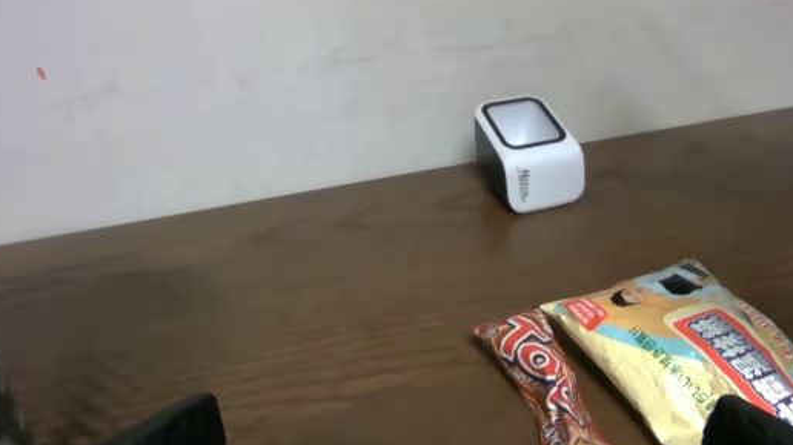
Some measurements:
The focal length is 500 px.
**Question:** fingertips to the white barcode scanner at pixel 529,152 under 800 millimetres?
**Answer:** yes

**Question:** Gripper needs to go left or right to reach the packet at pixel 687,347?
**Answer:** right

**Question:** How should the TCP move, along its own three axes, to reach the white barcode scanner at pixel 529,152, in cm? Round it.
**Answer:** right: 7, down: 6, forward: 42

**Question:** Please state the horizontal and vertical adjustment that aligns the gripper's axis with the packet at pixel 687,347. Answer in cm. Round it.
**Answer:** right: 13, down: 10

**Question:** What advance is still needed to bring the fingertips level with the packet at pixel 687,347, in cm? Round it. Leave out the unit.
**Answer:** 16

